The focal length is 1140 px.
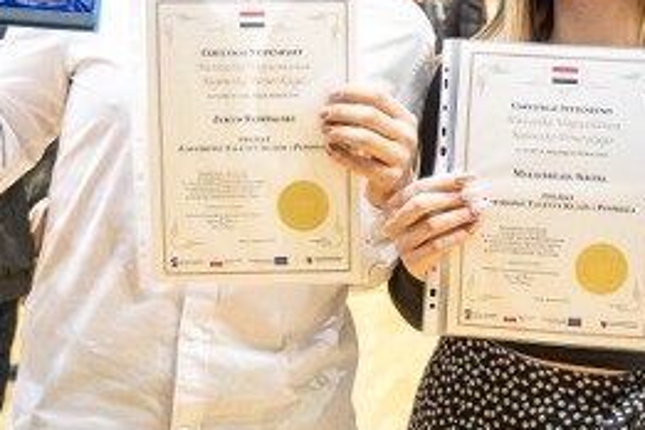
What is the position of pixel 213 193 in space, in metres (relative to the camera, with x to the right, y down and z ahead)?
(-0.13, -0.03, 1.34)

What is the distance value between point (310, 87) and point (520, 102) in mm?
266

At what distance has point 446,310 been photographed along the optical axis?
1417 millimetres

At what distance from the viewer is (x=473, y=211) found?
4.42ft

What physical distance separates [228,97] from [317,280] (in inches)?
9.4

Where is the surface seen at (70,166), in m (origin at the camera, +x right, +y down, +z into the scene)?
(-0.32, -0.06, 1.47)

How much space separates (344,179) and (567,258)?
300mm

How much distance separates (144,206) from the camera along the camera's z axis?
53.2 inches

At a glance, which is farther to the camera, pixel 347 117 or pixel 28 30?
pixel 28 30

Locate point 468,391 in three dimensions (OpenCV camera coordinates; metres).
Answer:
(0.20, 0.24, 1.54)

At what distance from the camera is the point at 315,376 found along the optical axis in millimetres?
1482

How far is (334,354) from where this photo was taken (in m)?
1.49

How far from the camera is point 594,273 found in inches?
55.0

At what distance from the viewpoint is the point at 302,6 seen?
1.30 meters

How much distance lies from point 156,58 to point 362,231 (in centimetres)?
32

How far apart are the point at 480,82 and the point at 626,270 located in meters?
0.29

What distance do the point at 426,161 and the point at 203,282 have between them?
0.36m

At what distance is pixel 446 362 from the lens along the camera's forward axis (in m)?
1.59

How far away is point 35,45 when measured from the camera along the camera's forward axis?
5.00 ft
